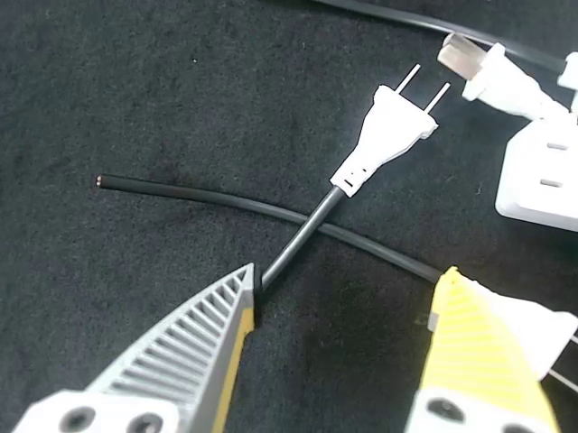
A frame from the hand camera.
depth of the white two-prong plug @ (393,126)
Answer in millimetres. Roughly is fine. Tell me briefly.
I'd say 140 millimeters.
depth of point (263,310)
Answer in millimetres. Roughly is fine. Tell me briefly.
I'd say 148 millimeters.
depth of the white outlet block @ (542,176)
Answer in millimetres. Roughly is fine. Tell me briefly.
I'd say 123 millimeters.
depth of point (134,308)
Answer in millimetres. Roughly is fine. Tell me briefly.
I'd say 156 millimeters.
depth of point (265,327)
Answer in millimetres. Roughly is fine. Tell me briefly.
I'd say 147 millimeters.
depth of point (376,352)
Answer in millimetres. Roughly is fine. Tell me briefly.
I'd say 141 millimeters.
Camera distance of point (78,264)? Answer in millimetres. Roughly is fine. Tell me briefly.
About 161 millimeters from the camera.
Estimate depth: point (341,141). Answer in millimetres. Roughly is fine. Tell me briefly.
Roughly 153 millimeters.
